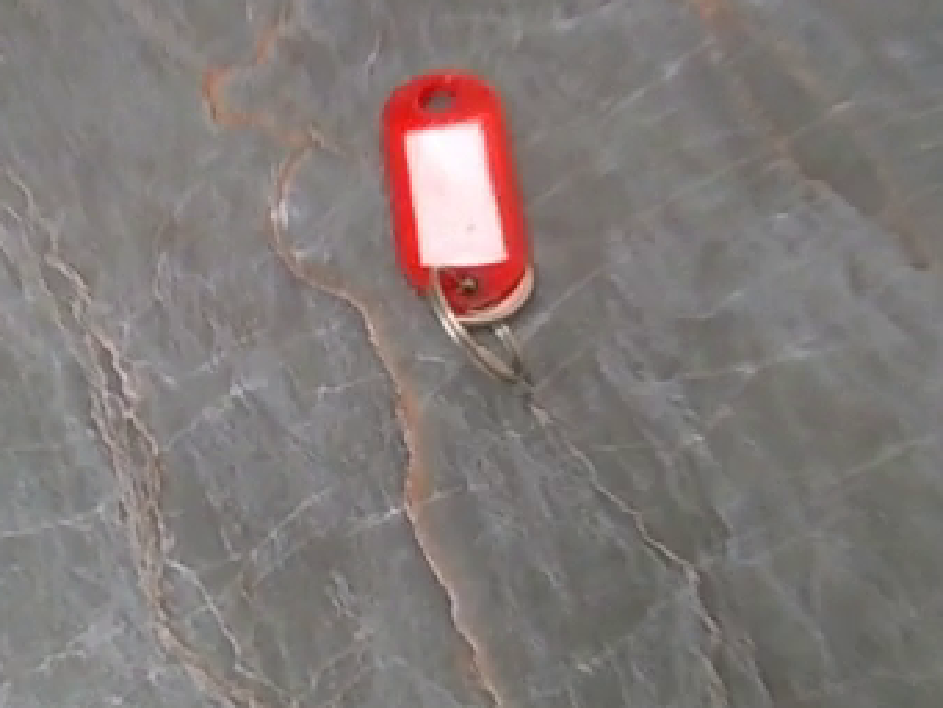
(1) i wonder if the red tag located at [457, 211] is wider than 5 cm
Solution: No.
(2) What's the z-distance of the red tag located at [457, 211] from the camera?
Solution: 0.183 m.
